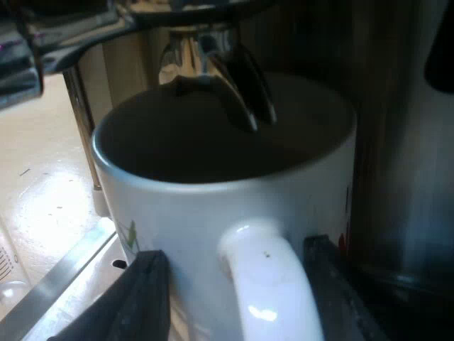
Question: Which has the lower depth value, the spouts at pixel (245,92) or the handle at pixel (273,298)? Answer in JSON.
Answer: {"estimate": "handle"}

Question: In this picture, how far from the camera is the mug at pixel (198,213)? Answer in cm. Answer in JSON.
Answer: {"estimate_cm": 11.0}

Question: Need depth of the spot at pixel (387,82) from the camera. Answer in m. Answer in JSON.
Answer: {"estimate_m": 0.142}

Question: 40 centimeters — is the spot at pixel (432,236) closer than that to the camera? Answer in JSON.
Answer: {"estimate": true}

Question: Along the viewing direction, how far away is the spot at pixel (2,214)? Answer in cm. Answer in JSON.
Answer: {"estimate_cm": 36.2}

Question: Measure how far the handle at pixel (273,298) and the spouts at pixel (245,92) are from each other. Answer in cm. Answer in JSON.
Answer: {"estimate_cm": 5.7}

